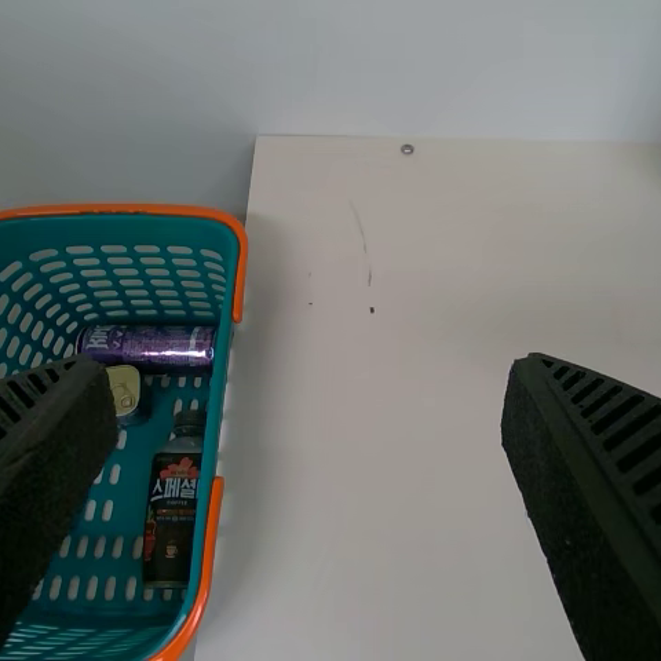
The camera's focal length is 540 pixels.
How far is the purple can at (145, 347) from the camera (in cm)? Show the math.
True size ≈ 4.8 cm
Opposite edges: (145, 327), (145, 371)
Size in pixels = 371 - 327 = 44 px
Depth = focal length * true size / size in pixels = 540 * 4.8 / 44 = 58.9 cm
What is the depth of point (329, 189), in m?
0.567
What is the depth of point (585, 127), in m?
0.583
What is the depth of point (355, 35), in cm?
49.5
